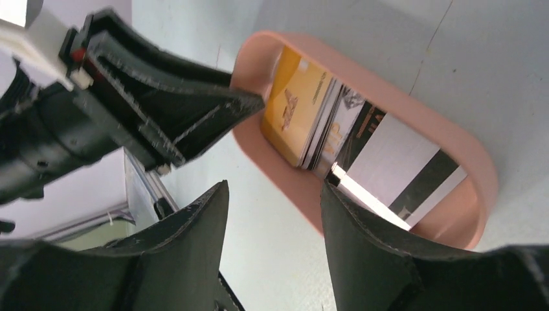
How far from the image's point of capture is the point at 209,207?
10.5 cm

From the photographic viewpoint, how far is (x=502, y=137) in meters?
0.14

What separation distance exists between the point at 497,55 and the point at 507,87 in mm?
17

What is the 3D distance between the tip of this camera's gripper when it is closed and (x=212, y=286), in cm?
5.8

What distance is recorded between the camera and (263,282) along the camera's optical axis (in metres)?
0.36

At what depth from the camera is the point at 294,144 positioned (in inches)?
8.81

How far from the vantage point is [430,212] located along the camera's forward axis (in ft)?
0.54

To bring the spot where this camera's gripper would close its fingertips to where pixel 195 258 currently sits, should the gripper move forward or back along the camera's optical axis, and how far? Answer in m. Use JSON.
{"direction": "back", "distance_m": 0.063}

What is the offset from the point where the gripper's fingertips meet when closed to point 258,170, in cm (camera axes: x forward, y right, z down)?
(15.4, -1.8, -0.1)

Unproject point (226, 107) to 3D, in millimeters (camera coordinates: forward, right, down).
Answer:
(212, -38, -37)

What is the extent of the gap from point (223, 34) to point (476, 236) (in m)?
0.27

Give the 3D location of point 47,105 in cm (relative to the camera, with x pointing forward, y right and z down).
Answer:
(17.8, -14.8, -3.3)

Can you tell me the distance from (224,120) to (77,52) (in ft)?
0.33

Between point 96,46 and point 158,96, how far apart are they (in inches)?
1.72

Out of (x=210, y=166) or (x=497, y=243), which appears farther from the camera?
(x=210, y=166)

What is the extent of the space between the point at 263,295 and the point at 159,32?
0.39 metres

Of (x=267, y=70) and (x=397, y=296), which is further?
(x=267, y=70)

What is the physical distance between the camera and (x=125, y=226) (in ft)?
2.79

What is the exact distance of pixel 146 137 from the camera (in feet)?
0.62

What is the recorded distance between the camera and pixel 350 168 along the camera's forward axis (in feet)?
0.64

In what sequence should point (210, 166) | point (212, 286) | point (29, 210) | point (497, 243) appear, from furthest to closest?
point (29, 210), point (210, 166), point (497, 243), point (212, 286)

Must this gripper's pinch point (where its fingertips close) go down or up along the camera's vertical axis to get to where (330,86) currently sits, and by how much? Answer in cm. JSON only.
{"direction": "up", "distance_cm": 6.4}

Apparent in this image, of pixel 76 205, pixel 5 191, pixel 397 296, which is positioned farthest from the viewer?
pixel 76 205

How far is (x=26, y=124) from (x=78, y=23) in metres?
0.38

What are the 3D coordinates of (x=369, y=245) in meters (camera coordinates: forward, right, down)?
(0.073, 0.024, 0.024)

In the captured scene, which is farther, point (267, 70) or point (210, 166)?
point (210, 166)

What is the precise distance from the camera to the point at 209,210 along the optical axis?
0.345ft
